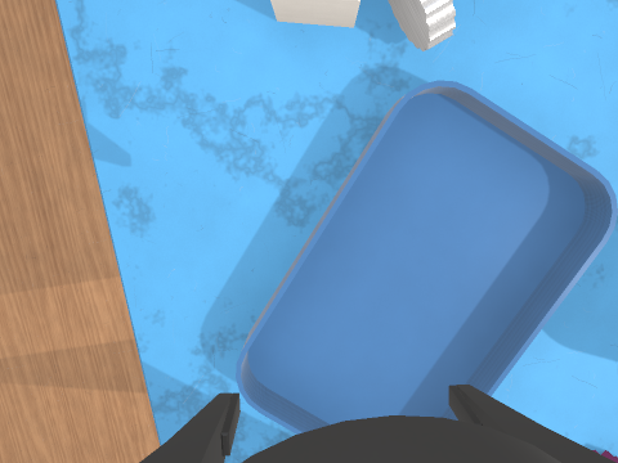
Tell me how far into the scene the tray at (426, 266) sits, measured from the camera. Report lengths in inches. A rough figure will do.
The tray at (426, 266) sits about 10 inches away.
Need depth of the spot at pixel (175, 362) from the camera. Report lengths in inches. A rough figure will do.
Looks like 11 inches.
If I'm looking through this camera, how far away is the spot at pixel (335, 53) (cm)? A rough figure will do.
Estimated at 24 centimeters.
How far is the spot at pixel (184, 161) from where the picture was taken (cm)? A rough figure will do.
25 centimeters, roughly.
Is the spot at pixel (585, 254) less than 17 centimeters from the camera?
no
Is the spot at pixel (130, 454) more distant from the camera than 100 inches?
no
